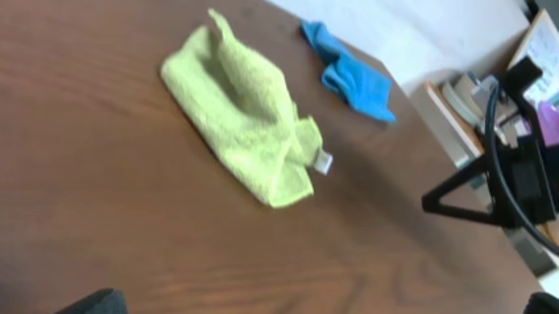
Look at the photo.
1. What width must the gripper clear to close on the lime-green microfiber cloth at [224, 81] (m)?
Around 0.092 m, I'd say.
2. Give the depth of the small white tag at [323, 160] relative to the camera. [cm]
Depth: 46.8 cm.
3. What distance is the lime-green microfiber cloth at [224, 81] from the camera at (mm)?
It's roughly 448 mm from the lens.
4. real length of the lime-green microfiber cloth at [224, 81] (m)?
Around 0.221 m, longest side.
